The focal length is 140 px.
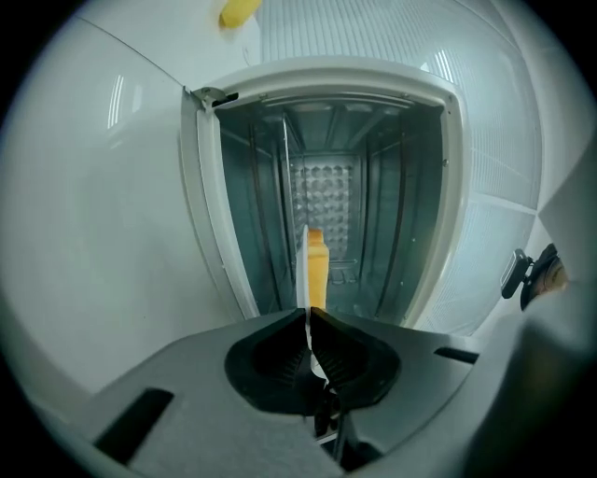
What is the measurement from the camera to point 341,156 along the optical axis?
291mm

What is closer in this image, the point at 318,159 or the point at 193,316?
the point at 193,316

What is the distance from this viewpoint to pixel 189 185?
0.324ft

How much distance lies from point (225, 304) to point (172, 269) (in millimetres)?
82

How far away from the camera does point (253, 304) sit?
159mm

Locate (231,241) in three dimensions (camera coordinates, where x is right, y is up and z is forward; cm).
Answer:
(-6.8, -0.2, 12.7)

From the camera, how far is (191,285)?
101mm

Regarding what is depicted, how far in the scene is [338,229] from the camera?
0.365 m

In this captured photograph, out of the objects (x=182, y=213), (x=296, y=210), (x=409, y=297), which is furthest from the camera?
(x=296, y=210)

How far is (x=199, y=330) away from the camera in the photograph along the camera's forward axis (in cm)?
9.9

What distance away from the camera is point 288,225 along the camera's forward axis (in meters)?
0.342

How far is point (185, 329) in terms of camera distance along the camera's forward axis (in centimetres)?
8.5

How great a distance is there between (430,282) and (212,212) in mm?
245

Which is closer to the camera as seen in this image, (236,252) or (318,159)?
(236,252)

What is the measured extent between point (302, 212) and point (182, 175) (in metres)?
0.282

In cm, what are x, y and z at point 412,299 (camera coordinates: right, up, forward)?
(15.1, -8.3, 15.5)

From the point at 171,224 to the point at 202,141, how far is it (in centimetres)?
7.3

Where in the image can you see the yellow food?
(318, 265)
